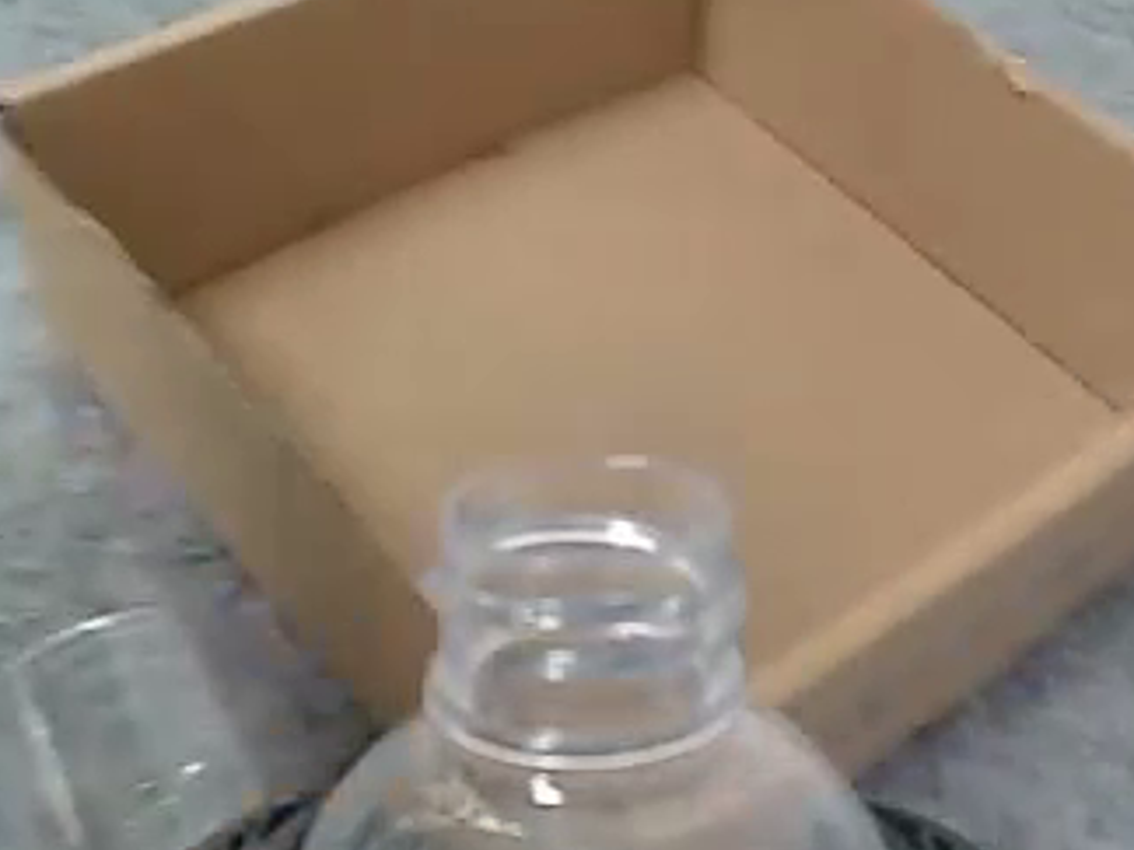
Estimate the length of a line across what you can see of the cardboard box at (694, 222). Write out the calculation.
Real span ≈ 15.7 cm
Edge pixels: (260, 579), (947, 15)
Span in pixels = √((947 - 260)² + (579 - 15)²) = 889 px
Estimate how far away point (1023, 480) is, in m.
0.283
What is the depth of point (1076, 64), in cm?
35.7
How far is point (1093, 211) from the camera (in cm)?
27.6
